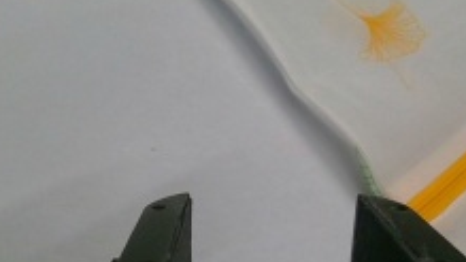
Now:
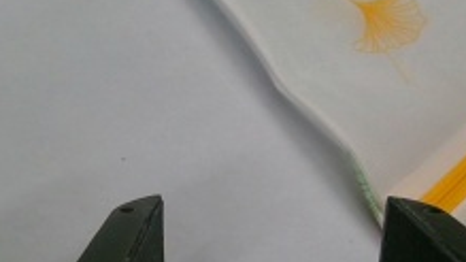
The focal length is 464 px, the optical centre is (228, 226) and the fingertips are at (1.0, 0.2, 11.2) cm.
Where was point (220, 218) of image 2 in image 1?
[239, 205]
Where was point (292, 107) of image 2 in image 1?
[305, 108]
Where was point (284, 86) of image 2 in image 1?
[297, 88]
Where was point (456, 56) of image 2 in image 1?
[453, 67]
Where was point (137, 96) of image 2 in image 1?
[164, 94]
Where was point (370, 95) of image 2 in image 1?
[375, 99]
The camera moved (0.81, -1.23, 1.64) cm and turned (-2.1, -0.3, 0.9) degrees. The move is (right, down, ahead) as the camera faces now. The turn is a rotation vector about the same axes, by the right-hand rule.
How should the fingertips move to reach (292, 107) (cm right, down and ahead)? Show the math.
Same point in image 1: (305, 108)
Lens distortion: small
Without the rotation = (305, 108) rotated by (2.1, 0.3, -0.9) degrees = (306, 88)
Shift in y = 88 - 107 = -19 px
Pixels from centre = 88 - 226 = -138 px
Depth = (focal length · move down - pixels from centre · move ahead) / shift = (464 · (-1.23) - (-138) · 1.64) / (-19) = (-570.72 - (-226.32)) / (-19) = -344.4 / (-19) = 18.1 cm
Right of the camera = (x - centre x) · depth / focal length = (292 - 228) · 18.1 / 464 = 2.5 cm
Down from the camera = (y - centre y) · depth / focal length = (107 - 226) · 18.1 / 464 = -4.6 cm
From the fingertips = (right, down, depth) - fingertips = (2.5, -4.6, 18.1) - (1.0, 0.2, 11.2) = (1.5, -4.8, 6.9) cm
Between the fingers? no
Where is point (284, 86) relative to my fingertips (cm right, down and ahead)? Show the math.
Same point in image 1: (297, 88)
Lens distortion: small
Without the rotation = (297, 88) rotated by (2.1, 0.3, -0.9) degrees = (298, 68)
Shift in y = 68 - 86 = -18 px
Pixels from centre = 68 - 226 = -158 px
Depth = (focal length · move down - pixels from centre · move ahead) / shift = (464 · (-1.23) - (-158) · 1.64) / (-18) = (-570.72 - (-259.12)) / (-18) = -311.6 / (-18) = 17.3 cm
Right of the camera = (x - centre x) · depth / focal length = (284 - 228) · 17.3 / 464 = 2.1 cm
Down from the camera = (y - centre y) · depth / focal length = (86 - 226) · 17.3 / 464 = -5.2 cm
From the fingertips = (right, down, depth) - fingertips = (2.1, -5.2, 17.3) - (1.0, 0.2, 11.2) = (1.1, -5.4, 6.1) cm
Between the fingers? no
